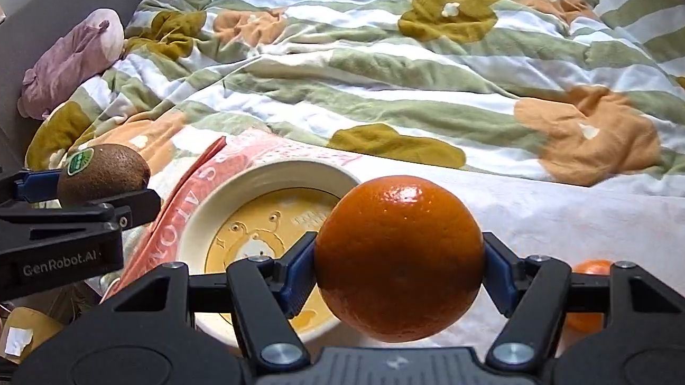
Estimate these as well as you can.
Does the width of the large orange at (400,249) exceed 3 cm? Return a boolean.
true
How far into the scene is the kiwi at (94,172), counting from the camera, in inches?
It's roughly 6.6 in from the lens.
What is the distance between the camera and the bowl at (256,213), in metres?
Maybe 0.383 m.
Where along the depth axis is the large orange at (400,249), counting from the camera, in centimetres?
Looks like 10.9 cm.
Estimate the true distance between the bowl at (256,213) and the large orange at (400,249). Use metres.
It's about 0.311 m.
